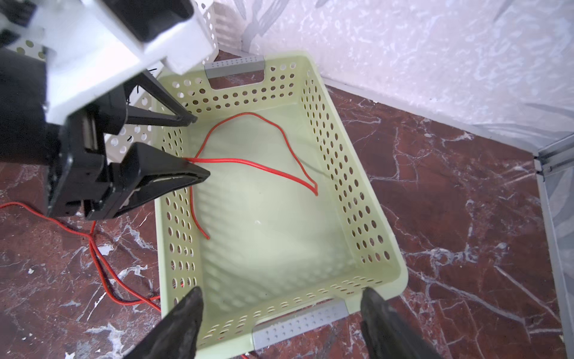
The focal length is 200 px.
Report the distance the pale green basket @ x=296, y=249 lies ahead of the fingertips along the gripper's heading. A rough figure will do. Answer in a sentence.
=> The approach-axis offset between the TCP and the pale green basket @ x=296, y=249 is 13 cm.
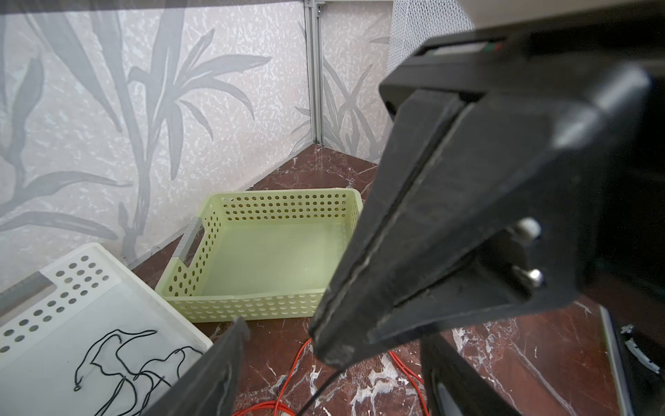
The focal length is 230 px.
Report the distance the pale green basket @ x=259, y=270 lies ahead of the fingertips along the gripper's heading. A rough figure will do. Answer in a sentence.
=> The approach-axis offset between the TCP and the pale green basket @ x=259, y=270 is 27 cm.
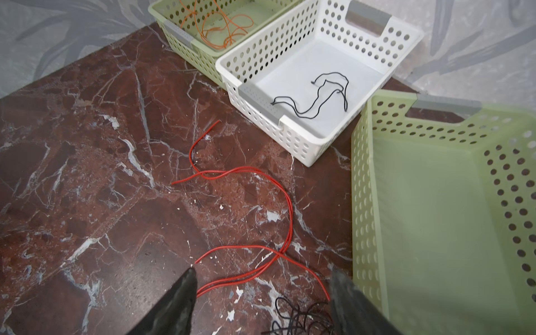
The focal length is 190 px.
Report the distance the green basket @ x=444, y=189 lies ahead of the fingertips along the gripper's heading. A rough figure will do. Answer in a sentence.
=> The approach-axis offset between the TCP and the green basket @ x=444, y=189 is 18 cm.
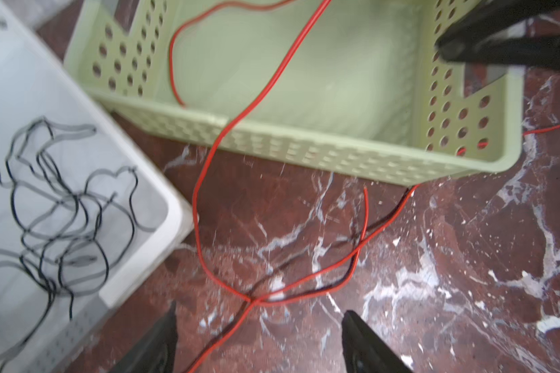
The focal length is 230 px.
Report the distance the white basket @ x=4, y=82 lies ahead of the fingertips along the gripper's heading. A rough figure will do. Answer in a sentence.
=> The approach-axis offset between the TCP and the white basket @ x=4, y=82 is 20 cm.
